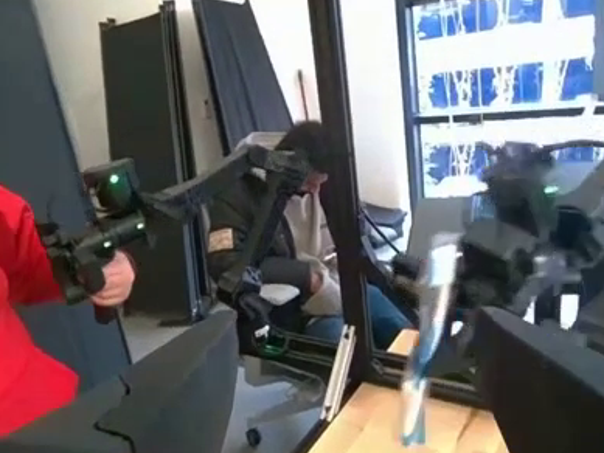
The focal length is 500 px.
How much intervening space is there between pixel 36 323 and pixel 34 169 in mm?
623

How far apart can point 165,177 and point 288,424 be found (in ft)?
5.163

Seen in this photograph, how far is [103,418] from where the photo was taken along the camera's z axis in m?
0.061

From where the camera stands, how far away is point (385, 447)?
2.293 feet

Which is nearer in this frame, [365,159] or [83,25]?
[83,25]

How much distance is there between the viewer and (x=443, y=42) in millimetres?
3493

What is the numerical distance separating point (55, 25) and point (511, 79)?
300.6 cm

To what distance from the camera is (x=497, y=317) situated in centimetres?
9.8

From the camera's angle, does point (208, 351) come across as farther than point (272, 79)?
No

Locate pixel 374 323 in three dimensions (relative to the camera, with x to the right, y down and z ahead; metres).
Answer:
(0.127, 0.168, 0.863)

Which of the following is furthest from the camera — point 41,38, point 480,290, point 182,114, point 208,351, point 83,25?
point 83,25

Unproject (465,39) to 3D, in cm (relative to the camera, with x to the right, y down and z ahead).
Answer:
(112.3, -128.6, 343.9)

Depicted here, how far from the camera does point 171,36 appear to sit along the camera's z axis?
2.840m

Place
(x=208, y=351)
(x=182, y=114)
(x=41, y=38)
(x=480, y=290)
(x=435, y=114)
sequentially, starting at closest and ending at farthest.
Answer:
(x=208, y=351) → (x=480, y=290) → (x=41, y=38) → (x=182, y=114) → (x=435, y=114)

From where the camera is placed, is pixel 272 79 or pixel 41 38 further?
pixel 272 79

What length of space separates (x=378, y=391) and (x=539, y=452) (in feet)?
2.565

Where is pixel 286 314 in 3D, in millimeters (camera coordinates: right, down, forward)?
(-45, 265, 1510)

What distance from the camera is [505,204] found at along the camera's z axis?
45.0cm

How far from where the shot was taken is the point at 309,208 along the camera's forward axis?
175.3 cm

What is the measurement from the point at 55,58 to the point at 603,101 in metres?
3.189

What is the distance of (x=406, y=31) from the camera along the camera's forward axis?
3.522 meters

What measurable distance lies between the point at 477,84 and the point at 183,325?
8.392ft

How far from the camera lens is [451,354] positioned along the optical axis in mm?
408
